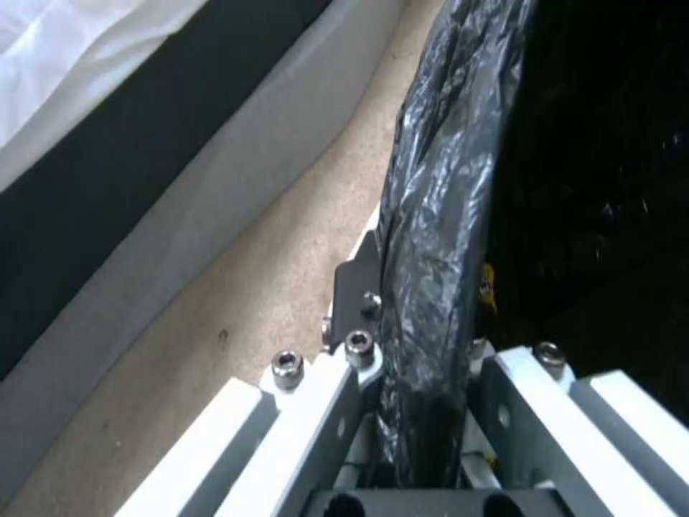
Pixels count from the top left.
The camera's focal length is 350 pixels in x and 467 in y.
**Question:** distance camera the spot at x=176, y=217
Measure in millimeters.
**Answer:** The camera is 565 mm from the spot at x=176, y=217.

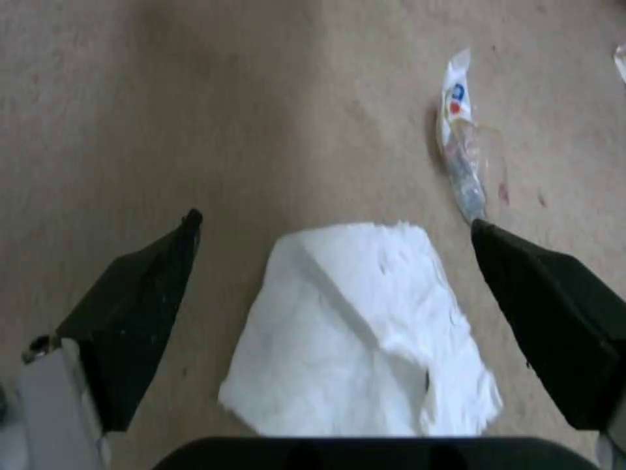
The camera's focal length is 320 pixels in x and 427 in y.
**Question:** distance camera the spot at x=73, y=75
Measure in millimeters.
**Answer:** The camera is 199 mm from the spot at x=73, y=75.

